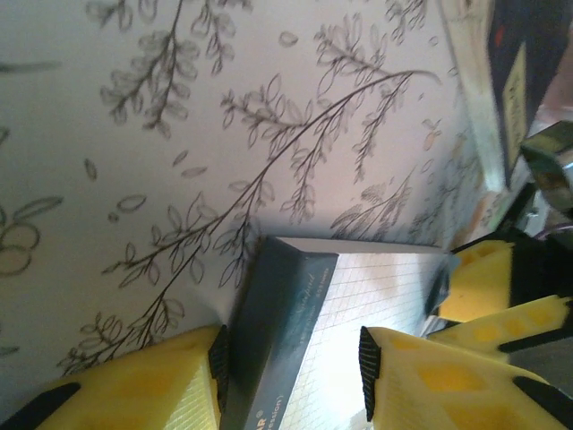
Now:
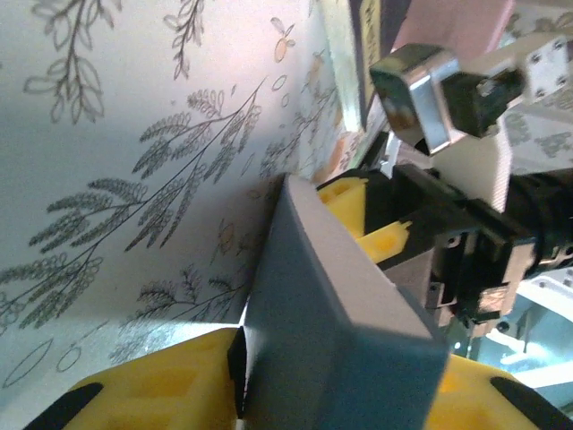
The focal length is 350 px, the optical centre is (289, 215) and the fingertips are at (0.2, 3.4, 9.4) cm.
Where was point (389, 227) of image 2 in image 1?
[545, 300]
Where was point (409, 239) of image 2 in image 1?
[569, 315]
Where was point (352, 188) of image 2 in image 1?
[497, 251]
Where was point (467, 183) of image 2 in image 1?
out of view
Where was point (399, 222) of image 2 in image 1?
[557, 296]
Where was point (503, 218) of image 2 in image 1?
out of view
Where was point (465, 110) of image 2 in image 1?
out of view
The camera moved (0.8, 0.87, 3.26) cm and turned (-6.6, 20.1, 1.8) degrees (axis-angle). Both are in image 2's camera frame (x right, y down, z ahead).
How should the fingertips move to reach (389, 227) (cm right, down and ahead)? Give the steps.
In image 1: (545, 300)
Lens distortion: small, but the point shifts too little to triangulate reliably
Depth by eye ≈ 15.5 cm
Right of the camera = (x - centre x) × depth / focal length = (389 - 289) × 15.5 / 350 = 4.4 cm
Down from the camera = (y - centre y) × depth / focal length = (227 - 215) × 15.5 / 350 = 0.5 cm
Offset = (right, down, depth) - fingertips = (4.4, 0.5, 15.5) - (0.2, 3.4, 9.4) = (4.2, -2.9, 6.1) cm
Would closing now pinch that exact spot? no
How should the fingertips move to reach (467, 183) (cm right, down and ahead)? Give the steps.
In image 1: out of view, so can't triangulate
Depth by eye ≈ 17.7 cm
Right of the camera = (x - centre x) × depth / focal length = (467 - 289) × 17.7 / 350 = 9.0 cm
Down from the camera = (y - centre y) × depth / focal length = (183 - 215) × 17.7 / 350 = -1.6 cm
Offset = (right, down, depth) - fingertips = (9.0, -1.6, 17.7) - (0.2, 3.4, 9.4) = (8.8, -5.0, 8.3) cm
Would closing now pinch that exact spot? no
